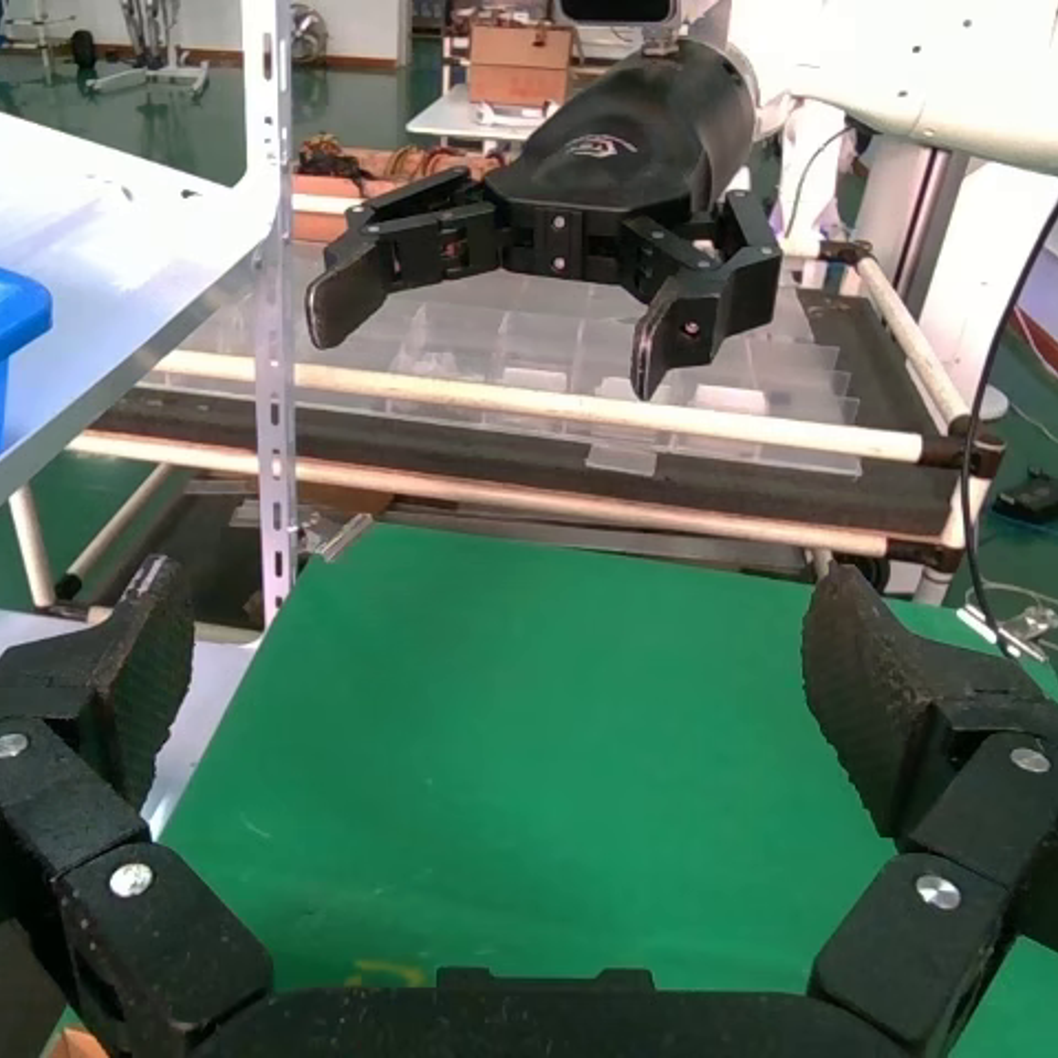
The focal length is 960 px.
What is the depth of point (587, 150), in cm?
33.8
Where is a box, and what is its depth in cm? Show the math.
Location: (516, 54)
Edges: (470, 66), (569, 66)
Size in the image = 569 - 470 = 99 px
Actual size ~ 34.1 cm
Depth = focal length * actual size / size in the image = 960 * 34.1 / 99 = 330.7 cm
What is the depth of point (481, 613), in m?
0.737
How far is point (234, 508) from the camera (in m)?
1.625
